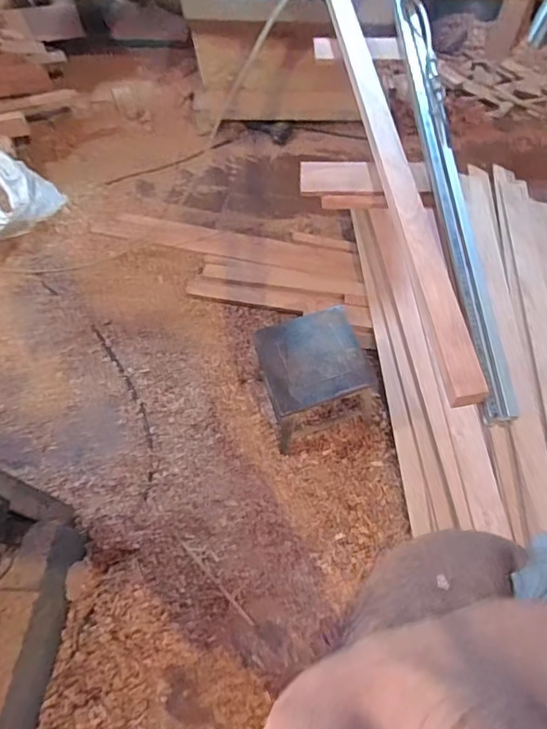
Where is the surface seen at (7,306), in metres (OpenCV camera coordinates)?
(-0.942, -0.211, 1.926)

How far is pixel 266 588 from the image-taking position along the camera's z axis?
1.365 metres

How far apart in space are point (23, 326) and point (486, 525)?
5.437 ft

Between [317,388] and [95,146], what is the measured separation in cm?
175.8

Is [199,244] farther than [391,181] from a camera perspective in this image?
Yes

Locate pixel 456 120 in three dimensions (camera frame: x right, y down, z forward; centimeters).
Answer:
(89.0, -118.2, 229.8)

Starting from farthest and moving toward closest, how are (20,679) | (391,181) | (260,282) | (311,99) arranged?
(311,99), (260,282), (20,679), (391,181)

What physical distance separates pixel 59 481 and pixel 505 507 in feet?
4.240

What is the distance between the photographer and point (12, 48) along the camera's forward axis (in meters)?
2.143

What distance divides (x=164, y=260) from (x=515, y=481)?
143.6 centimetres

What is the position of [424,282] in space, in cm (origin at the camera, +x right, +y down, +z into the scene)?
(22.8, -12.4, 72.2)

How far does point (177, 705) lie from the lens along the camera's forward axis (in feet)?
4.083

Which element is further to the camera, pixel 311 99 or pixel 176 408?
pixel 311 99

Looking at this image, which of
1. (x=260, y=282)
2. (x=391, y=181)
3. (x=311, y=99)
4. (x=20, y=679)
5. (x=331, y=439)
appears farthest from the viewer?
(x=311, y=99)

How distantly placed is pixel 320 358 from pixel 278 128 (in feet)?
4.619

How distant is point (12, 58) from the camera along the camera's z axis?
214.7 cm

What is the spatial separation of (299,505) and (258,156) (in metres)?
1.591

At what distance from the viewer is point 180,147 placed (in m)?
2.277

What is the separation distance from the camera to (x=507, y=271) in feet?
5.625

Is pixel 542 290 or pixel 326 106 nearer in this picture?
pixel 542 290

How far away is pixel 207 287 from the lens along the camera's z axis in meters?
1.853

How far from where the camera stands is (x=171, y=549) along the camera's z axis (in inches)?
56.44

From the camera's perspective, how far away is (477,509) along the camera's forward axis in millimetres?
1321
